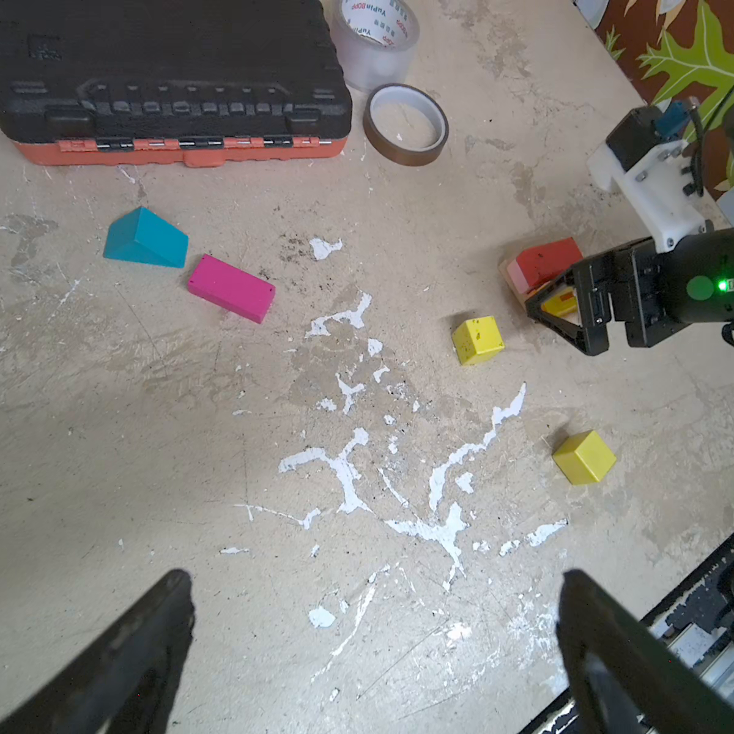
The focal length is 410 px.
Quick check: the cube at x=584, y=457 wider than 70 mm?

No

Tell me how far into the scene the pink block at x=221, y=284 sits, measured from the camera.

321 mm, roughly.

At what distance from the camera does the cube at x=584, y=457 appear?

Roughly 341 mm from the viewpoint.

